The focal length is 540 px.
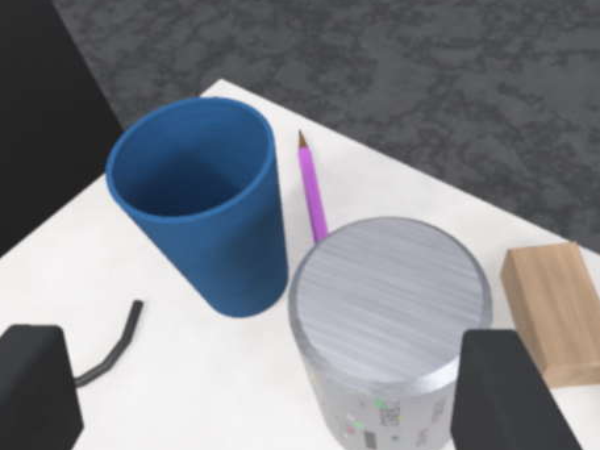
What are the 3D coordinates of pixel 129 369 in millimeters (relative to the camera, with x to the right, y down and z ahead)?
(-96, 82, 309)

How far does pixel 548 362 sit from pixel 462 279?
3.66 inches

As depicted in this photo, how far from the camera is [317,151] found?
389 millimetres

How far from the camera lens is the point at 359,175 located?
37.0 centimetres

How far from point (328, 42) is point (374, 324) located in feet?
5.679

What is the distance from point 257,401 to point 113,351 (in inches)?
3.49

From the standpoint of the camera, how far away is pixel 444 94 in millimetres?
1565

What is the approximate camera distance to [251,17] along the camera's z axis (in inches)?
76.28

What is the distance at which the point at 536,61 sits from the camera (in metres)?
1.594

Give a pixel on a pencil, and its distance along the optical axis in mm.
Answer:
(312, 191), 355 mm

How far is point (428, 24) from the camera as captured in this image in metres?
1.775

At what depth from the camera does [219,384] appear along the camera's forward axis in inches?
11.62

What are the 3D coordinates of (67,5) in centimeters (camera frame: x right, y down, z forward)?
(-91.2, -86.2, 215.8)

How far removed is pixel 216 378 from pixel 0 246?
1.704 feet

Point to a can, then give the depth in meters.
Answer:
(387,333), 0.181 meters

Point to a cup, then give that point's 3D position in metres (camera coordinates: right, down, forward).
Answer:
(200,176), at (-0.055, -0.027, 0.300)

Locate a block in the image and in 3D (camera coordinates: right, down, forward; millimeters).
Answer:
(559, 315), at (128, 45, 258)

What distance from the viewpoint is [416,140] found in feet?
4.827
